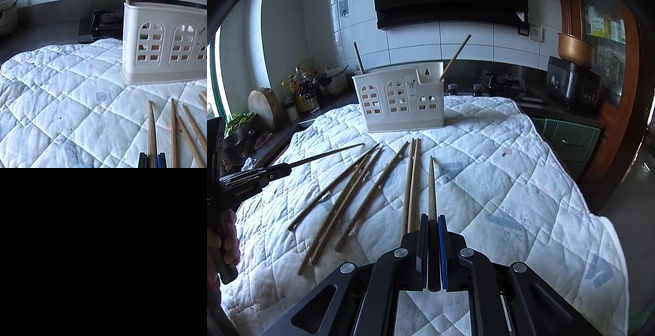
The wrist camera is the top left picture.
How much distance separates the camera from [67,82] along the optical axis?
35.4 cm

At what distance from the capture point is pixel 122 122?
252mm

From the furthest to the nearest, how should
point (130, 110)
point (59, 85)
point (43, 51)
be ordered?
point (43, 51) → point (59, 85) → point (130, 110)

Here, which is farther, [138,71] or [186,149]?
[138,71]

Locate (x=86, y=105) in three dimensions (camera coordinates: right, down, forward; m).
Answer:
(-0.028, 0.034, 0.291)

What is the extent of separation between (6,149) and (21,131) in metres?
0.039

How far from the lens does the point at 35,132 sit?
0.816 ft

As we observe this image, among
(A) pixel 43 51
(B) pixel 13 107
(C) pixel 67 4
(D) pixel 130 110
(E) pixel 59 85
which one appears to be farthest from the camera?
(C) pixel 67 4

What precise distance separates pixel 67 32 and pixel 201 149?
703mm

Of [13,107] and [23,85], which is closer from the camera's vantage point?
[13,107]

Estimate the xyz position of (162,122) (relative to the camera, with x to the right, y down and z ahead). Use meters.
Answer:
(0.083, 0.055, 0.247)

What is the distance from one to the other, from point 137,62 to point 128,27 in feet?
0.215

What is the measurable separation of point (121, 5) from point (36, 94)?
2.738 feet

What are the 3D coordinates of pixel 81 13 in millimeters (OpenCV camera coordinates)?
(-141, -400, 985)

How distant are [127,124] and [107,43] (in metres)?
0.321

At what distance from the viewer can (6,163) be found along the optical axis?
0.668 feet

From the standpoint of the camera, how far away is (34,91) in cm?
34.0

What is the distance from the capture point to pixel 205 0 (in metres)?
1.010

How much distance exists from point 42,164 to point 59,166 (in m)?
0.024

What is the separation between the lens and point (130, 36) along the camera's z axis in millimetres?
296

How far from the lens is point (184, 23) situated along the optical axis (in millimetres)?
277

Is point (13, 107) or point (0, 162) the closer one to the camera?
point (0, 162)

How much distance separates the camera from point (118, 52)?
1.531 ft
